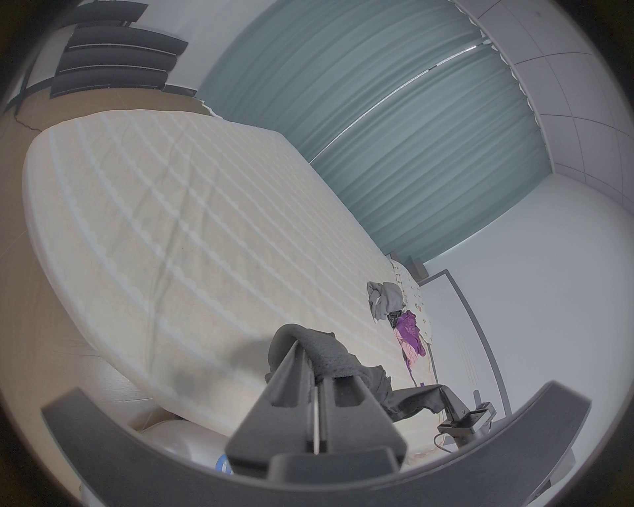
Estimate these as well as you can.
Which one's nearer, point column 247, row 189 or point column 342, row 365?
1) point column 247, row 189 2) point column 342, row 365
2) point column 342, row 365
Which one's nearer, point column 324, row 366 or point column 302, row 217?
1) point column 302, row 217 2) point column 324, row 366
2) point column 324, row 366
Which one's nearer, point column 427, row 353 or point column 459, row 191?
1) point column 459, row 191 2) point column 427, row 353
2) point column 427, row 353
